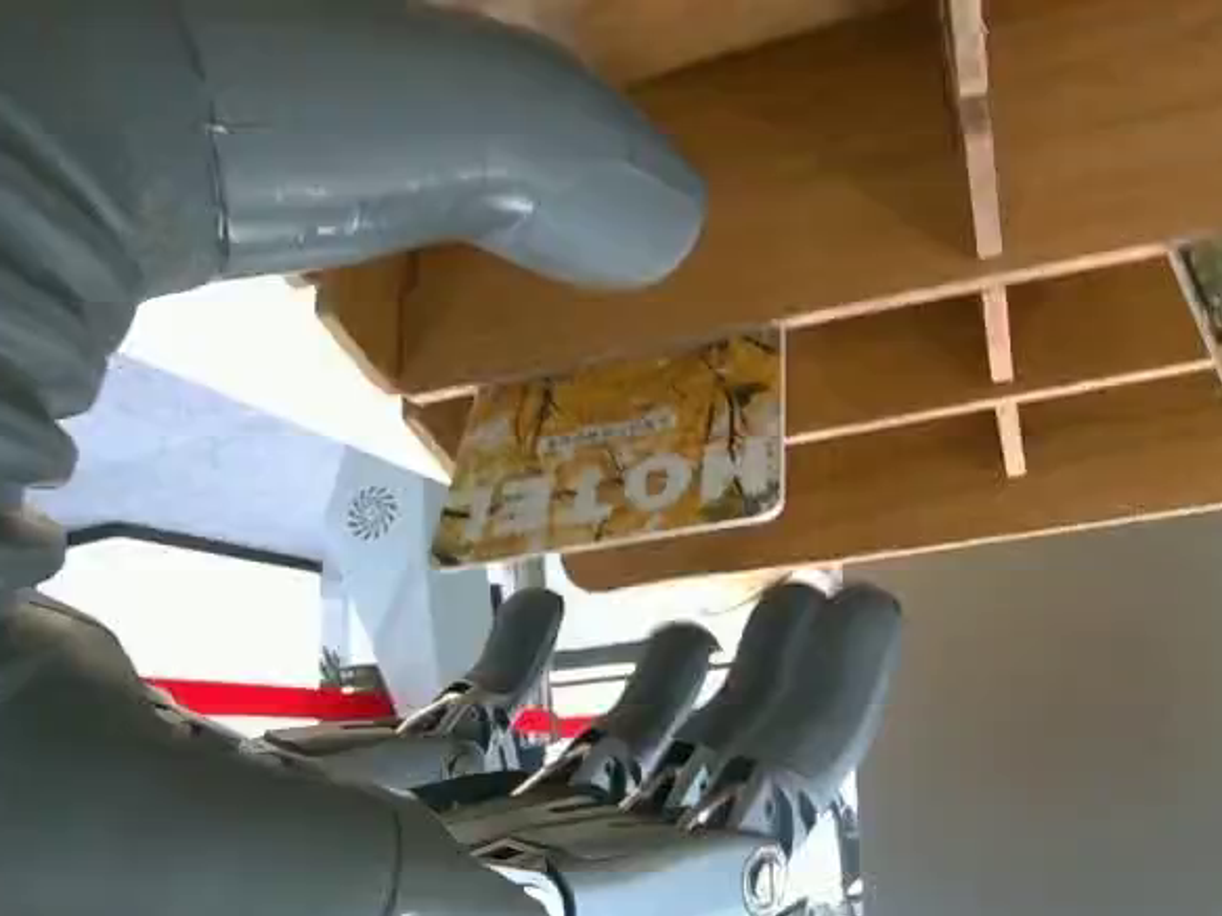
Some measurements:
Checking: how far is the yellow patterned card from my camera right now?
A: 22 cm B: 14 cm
B

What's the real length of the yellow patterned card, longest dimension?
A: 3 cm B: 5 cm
B

